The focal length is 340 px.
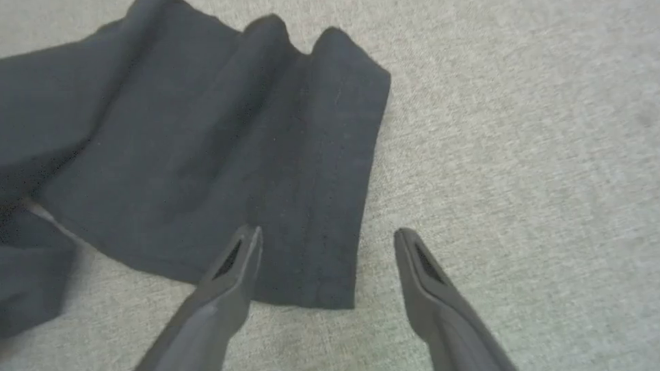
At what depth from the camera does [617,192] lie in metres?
0.127

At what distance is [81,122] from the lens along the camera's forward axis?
14.9 cm

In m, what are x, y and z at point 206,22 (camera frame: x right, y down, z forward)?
(-0.061, -0.081, 0.169)

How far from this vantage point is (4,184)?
13.8 cm

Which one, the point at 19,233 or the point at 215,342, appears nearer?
the point at 215,342

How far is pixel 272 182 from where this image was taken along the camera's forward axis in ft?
0.477

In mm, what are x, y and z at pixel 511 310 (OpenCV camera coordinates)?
(64, 44, 119)

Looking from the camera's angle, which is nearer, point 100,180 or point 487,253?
point 487,253

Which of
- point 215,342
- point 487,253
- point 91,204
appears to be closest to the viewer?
point 215,342

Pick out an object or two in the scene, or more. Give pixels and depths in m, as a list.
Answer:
- black sleeve (288, 131): 0.151 m

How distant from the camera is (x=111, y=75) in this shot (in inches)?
5.99

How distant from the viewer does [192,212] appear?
5.71 inches

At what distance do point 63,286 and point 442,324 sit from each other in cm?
16.1

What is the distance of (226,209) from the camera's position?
0.145m

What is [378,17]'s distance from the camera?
171 mm

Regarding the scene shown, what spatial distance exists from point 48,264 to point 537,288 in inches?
7.55

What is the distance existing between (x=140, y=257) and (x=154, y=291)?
0.052 ft
